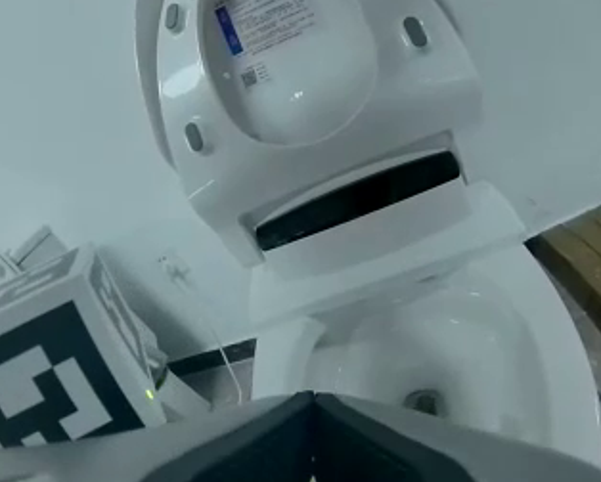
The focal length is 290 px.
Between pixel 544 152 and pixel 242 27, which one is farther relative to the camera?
pixel 544 152

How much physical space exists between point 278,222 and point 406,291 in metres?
0.223

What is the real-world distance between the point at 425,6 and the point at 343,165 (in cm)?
21.0

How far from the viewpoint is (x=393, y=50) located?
0.924 ft

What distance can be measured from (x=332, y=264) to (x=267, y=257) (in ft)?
0.315

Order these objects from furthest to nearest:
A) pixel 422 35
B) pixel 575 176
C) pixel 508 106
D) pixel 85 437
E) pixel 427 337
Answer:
pixel 575 176 > pixel 508 106 > pixel 427 337 > pixel 422 35 > pixel 85 437

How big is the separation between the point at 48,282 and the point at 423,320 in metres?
0.471

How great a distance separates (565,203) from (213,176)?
0.838m

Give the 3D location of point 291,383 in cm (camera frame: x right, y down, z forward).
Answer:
(-1.2, 18.2, 34.7)

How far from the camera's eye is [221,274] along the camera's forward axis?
28.72 inches

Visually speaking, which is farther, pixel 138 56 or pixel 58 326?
pixel 138 56

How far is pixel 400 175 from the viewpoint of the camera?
1.168 feet

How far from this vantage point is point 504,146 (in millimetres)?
536

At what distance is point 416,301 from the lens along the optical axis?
1.432ft

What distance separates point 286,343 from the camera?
1.285 ft

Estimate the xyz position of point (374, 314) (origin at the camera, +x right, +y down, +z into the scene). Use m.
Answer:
(0.122, 0.122, 0.462)

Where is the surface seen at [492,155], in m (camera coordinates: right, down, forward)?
(0.417, -0.191, 0.550)

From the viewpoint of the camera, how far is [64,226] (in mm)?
655

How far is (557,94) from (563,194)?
262mm

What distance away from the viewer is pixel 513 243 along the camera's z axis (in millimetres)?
322

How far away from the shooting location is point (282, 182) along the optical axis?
35.9 cm

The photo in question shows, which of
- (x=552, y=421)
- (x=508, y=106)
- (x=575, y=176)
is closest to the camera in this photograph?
(x=552, y=421)

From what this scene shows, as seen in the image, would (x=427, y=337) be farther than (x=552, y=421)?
Yes
